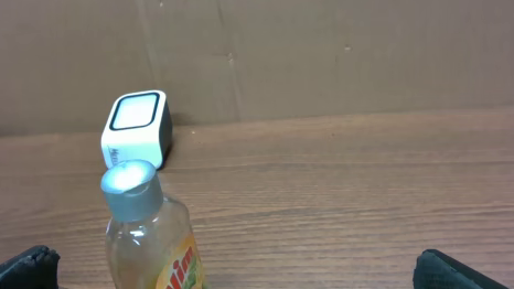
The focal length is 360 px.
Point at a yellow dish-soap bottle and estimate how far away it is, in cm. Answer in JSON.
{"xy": [150, 242], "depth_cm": 21.2}
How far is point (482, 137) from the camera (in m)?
0.483
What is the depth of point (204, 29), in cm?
59.8
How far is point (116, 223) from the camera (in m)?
0.213
